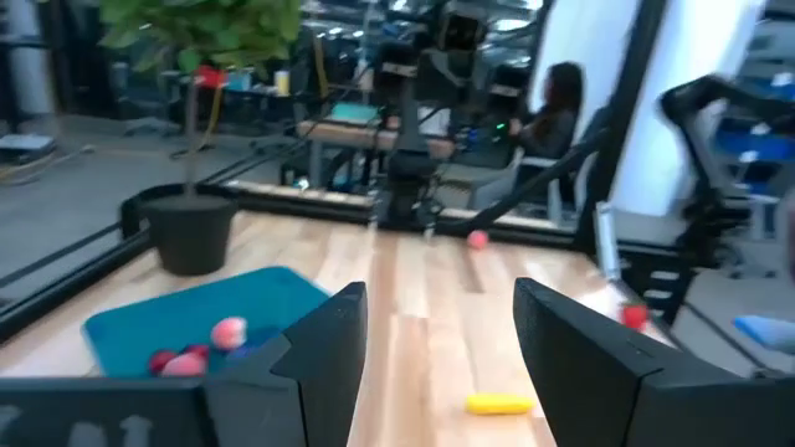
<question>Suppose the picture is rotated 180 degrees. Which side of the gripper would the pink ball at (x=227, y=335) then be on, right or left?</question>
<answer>Right</answer>
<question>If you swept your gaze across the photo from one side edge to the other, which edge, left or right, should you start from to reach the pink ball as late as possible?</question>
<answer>Right</answer>
